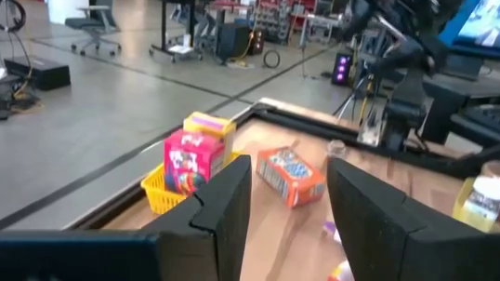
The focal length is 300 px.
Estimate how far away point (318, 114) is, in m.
0.768
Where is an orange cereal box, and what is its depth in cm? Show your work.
Location: (296, 180)
Opposite edges: (265, 150), (315, 200)
Size in the image = √((315 - 265)² + (200 - 150)²) = 71 px
True size ≈ 11.9 cm
Distance from the camera = focal length × true size / size in the image = 300 × 11.9 / 71 = 50.3 cm
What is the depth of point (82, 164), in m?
1.763
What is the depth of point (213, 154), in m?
0.392
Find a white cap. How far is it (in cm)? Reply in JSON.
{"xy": [490, 187], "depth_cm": 44.4}
